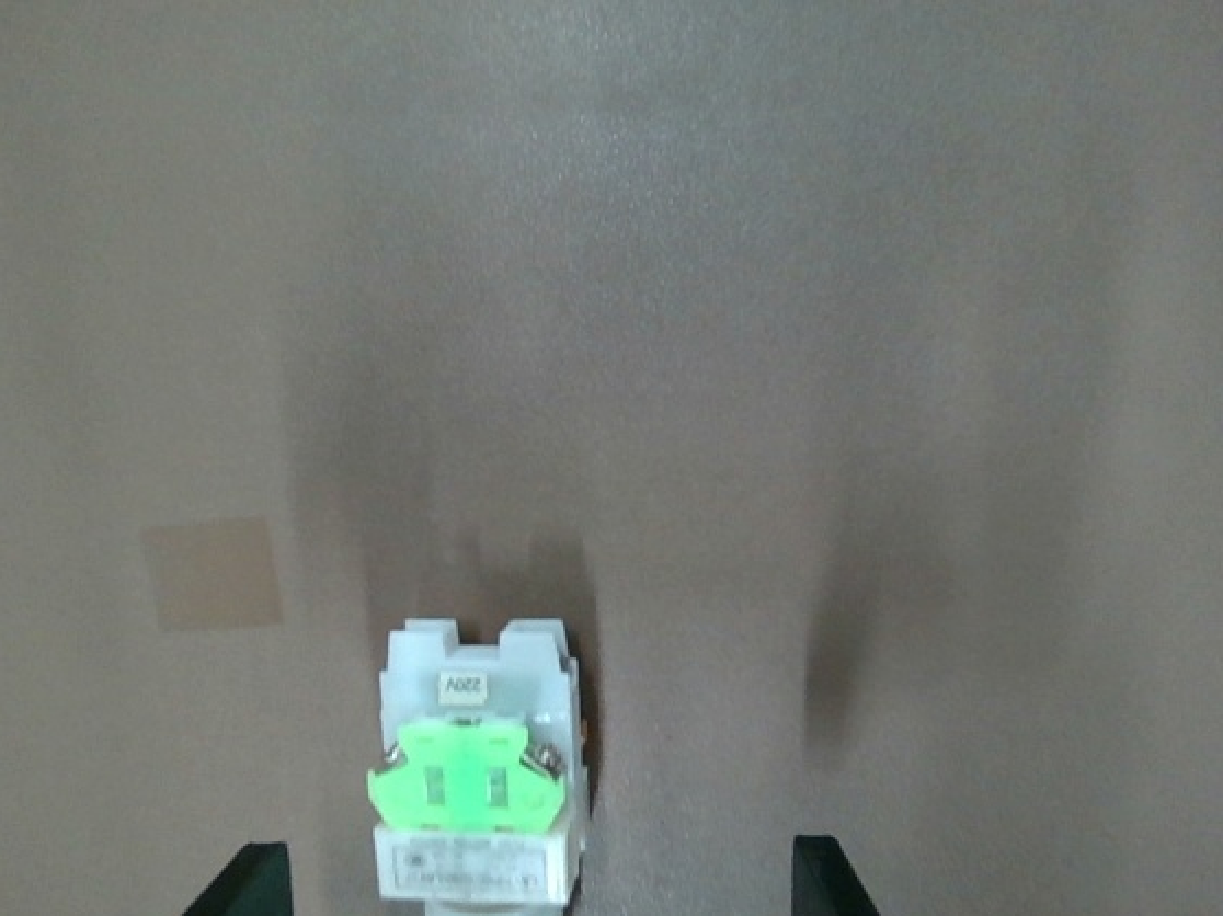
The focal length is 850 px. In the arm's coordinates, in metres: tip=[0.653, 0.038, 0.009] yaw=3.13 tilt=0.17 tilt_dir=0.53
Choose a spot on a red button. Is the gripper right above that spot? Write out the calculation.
Red button: at (470, 846)
Going straight down, the gripper lands at: (547, 856)
Error right in the image ≈ -0.011 m
Error up in the image ≈ 0.008 m
Image right, in the arm's axes = (cos(yaw), sin(yaw)) = (cos(3.13), sin(3.13)) = (-1.000, 0.012)
Image up, in the arm's axes = (-sin(yaw), cos(yaw)) = (-0.012, -1.000)
Move = error right × image right + error up × image up = -0.011 × (-1.000, 0.012) + 0.008 × (-0.012, -1.000) = (0.011, -0.008) m
Goal = tip + move = (0.653, 0.038) + (0.011, -0.008) = (0.664, 0.030) m
Distance to move = √(0.011² + (-0.008)²) = 0.014 m
Lined up (within 0.02 m)? 0.014 < 0.02, so yes
